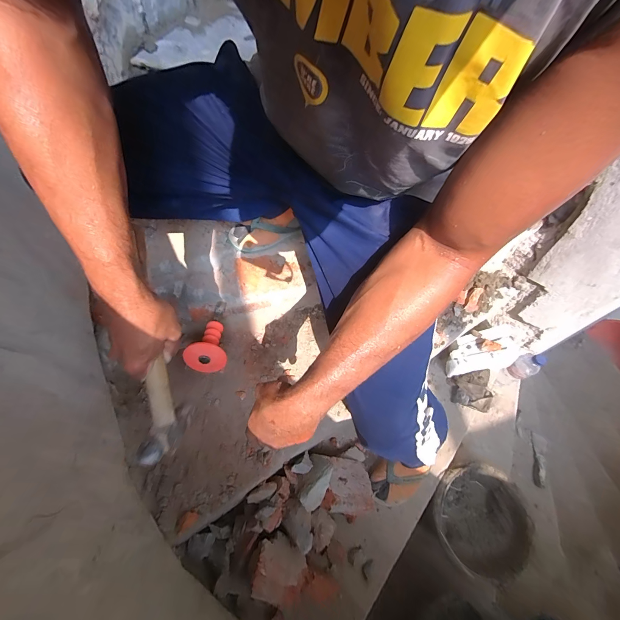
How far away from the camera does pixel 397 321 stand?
298 millimetres

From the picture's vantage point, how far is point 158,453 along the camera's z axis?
0.368 meters

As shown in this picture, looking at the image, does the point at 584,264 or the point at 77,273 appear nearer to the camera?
the point at 77,273

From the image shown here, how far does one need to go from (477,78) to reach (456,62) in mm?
15

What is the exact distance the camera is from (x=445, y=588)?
2.117 feet

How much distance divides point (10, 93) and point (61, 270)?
0.338 metres

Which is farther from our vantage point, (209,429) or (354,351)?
(209,429)

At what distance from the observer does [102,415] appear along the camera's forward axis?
0.500 m

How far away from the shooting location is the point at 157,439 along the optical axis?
37.9 cm

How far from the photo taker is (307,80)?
220 millimetres

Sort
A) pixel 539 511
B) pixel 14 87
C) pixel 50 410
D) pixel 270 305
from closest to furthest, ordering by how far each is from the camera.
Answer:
pixel 14 87 → pixel 50 410 → pixel 270 305 → pixel 539 511

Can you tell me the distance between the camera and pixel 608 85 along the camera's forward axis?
0.149 m

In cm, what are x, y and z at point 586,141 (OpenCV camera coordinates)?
(16.1, -9.8, 17.1)

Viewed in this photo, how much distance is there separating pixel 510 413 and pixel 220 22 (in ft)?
4.934

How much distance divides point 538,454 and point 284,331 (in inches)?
42.90

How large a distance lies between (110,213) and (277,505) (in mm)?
607

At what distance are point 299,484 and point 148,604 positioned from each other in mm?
306

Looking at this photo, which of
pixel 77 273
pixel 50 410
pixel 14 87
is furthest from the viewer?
pixel 77 273

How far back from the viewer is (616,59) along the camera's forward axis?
0.463 ft

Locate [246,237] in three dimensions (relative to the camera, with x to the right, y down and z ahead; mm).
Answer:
(-143, -162, 659)

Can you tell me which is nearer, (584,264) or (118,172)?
(118,172)

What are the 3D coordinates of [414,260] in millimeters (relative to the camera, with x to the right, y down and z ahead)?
(108, -51, 303)

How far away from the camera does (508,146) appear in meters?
0.195
